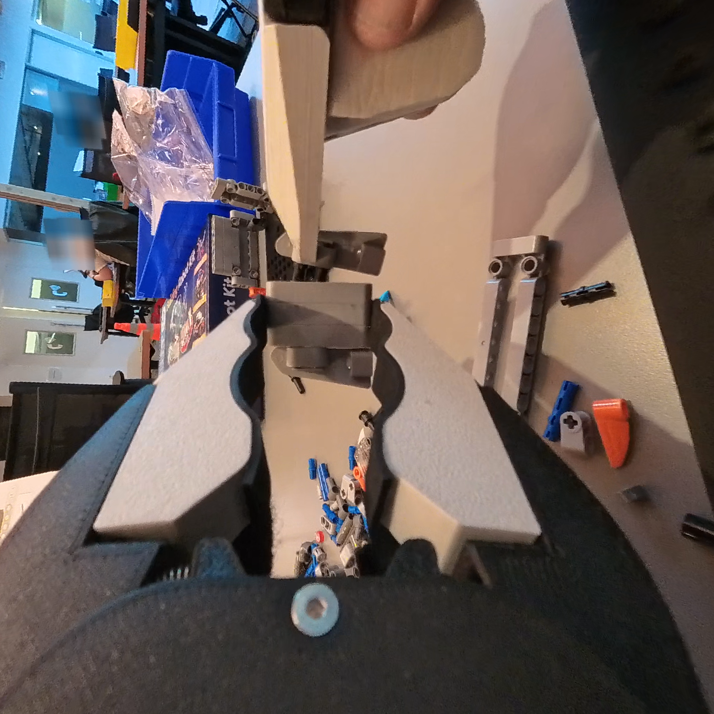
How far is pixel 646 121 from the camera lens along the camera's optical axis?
12.5 centimetres

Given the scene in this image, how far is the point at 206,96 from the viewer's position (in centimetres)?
47.9

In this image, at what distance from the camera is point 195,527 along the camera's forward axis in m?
0.063

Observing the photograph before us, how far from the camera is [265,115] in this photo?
0.100 metres

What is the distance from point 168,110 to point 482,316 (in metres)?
0.485

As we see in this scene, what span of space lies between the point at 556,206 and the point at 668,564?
0.428 feet

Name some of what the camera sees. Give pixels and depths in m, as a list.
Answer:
- grey block [317,317]: 0.136 m

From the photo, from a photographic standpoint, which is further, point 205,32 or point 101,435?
point 205,32

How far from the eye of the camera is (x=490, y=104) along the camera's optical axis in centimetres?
19.0

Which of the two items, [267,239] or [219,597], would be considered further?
[267,239]

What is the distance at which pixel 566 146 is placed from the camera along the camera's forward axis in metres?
0.161

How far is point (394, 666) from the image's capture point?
0.153 feet

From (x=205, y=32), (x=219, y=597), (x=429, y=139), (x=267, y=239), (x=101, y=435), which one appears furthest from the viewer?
(x=205, y=32)

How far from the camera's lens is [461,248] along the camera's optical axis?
0.661ft

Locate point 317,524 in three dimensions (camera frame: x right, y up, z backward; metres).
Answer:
(-0.032, -0.129, -0.301)

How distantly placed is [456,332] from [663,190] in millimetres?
97

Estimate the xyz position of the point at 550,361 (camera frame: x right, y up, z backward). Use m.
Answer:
(0.076, -0.001, -0.164)

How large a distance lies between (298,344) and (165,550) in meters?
0.086
